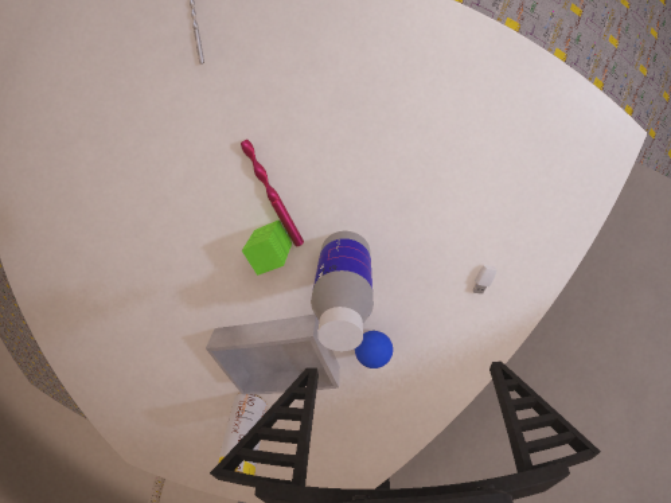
1. whats the distance to the tray at (273, 361) from the gripper fingers
Use cm.
29.2 centimetres
2. Is the block at (268, 248) left or right of the gripper, and by how much, in cm?
10.0 centimetres to the left
3. How much reach is still needed along the approach axis to get level with pixel (178, 310), in cm?
15.6 centimetres
4. you're the gripper. is the drill bit at (273, 195) less than 10 centimetres from your fingertips? Write 1 for yes and 0 for no.
0
5. How far are you from the ball at (374, 350)? Measure from the fingertips. Use cm.
19.2 centimetres
